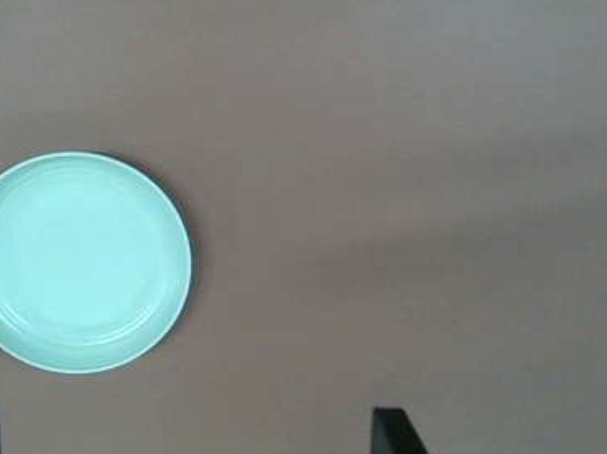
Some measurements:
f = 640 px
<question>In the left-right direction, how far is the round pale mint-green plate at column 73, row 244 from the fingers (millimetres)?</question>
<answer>Left 127 mm</answer>
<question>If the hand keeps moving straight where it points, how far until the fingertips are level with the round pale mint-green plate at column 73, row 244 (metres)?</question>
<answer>Roughly 0.400 m</answer>
